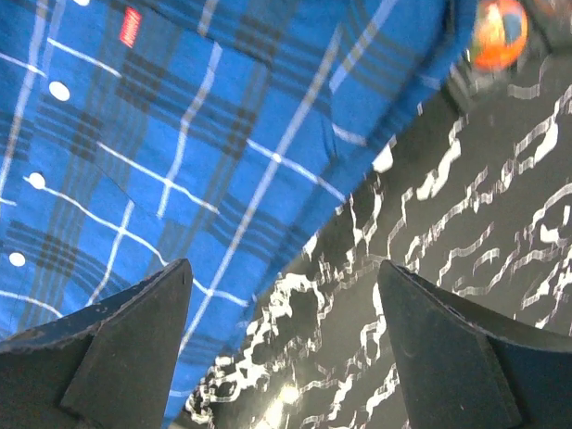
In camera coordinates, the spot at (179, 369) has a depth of 0.337 metres.
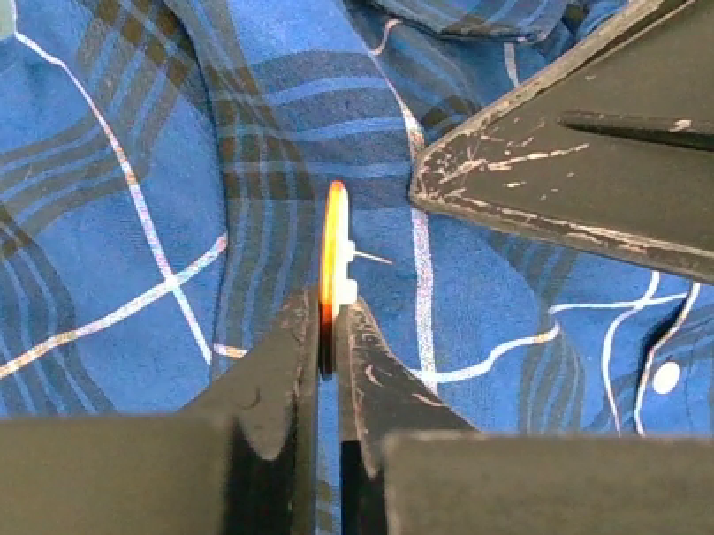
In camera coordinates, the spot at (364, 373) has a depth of 0.100 metres.
